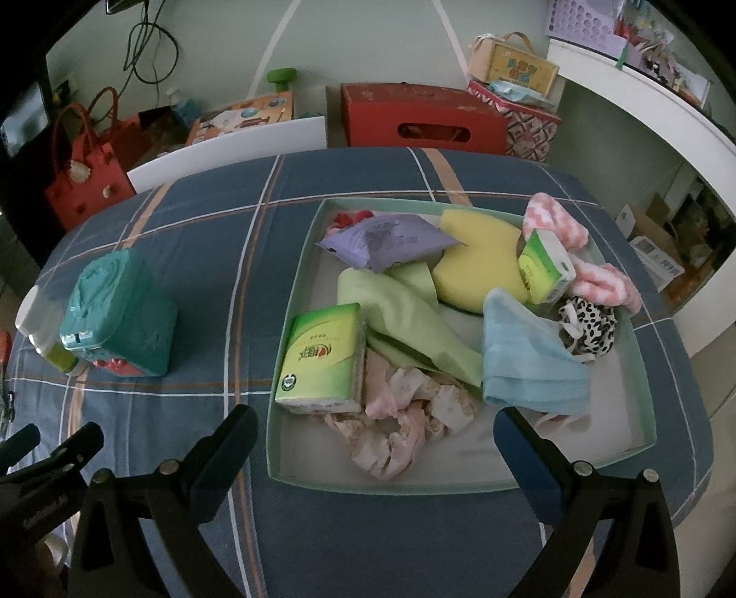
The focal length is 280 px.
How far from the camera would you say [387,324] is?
0.581ft

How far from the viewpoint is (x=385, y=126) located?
16.78 inches

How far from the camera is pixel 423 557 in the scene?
130 mm

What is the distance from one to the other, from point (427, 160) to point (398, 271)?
256 mm

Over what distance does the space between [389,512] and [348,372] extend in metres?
0.092

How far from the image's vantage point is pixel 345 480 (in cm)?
15.3

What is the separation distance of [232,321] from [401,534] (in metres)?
0.199

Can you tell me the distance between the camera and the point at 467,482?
0.153m

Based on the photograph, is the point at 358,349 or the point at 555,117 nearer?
the point at 358,349

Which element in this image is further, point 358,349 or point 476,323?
point 476,323

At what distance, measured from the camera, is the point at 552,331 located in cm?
16.3

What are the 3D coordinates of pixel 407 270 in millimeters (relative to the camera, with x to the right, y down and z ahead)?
(25, -39, 201)

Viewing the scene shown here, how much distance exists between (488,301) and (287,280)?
0.526 ft

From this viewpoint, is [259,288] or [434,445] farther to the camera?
[259,288]

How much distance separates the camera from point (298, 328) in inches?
7.03

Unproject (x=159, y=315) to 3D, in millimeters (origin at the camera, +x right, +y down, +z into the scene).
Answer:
(-171, -8, 181)

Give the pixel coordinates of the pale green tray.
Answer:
(639, 369)

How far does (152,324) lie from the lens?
0.170 meters
